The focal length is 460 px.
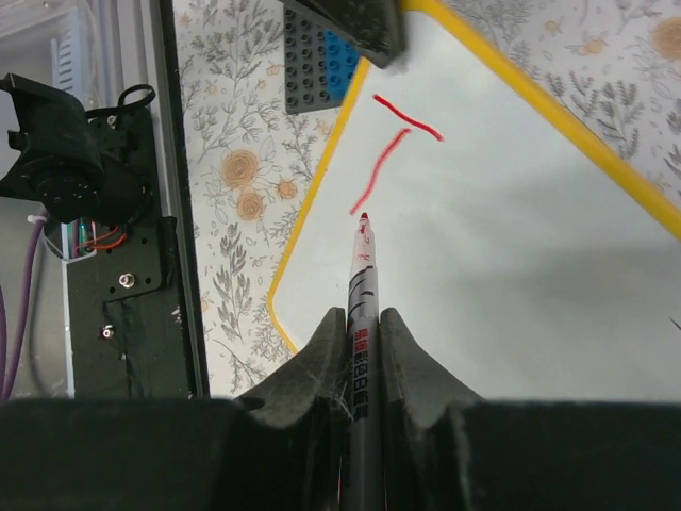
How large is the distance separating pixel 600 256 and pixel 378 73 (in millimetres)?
126

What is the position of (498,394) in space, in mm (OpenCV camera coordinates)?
(81, 71, 230)

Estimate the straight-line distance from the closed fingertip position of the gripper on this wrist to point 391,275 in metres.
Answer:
0.112

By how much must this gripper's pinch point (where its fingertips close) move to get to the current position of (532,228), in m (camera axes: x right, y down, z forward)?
(0.071, -0.031, 0.035)

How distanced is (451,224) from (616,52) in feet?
0.974

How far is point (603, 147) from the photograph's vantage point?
155mm

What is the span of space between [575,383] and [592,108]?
283 millimetres

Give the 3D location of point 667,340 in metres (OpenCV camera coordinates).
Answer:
(0.118, 0.031, 0.158)

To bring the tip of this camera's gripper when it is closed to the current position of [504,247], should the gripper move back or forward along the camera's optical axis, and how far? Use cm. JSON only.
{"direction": "forward", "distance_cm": 4.9}

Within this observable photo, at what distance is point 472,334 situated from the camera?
0.753 feet

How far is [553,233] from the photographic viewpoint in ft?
0.584

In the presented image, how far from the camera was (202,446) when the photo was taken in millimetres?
32

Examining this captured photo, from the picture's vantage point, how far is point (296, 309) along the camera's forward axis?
1.148ft

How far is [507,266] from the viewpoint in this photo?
0.658 ft

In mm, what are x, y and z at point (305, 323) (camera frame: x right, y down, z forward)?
(-25, 51, 347)

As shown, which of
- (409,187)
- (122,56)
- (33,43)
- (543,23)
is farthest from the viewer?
(33,43)

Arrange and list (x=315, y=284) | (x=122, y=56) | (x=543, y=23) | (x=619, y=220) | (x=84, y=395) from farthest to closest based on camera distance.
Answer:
(x=122, y=56) → (x=84, y=395) → (x=543, y=23) → (x=315, y=284) → (x=619, y=220)

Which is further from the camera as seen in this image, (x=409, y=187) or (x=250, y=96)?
(x=250, y=96)

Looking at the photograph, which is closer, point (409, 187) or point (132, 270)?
point (409, 187)

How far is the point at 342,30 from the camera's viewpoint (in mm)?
194

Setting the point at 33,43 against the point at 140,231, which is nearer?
the point at 140,231

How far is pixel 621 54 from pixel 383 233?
11.83 inches

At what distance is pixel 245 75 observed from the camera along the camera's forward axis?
1.561 ft

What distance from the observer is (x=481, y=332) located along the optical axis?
0.224m

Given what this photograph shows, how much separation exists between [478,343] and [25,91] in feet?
1.177

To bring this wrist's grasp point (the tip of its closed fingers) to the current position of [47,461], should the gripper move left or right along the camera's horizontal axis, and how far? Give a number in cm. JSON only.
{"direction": "left", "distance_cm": 2.7}

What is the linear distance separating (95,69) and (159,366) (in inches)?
13.33
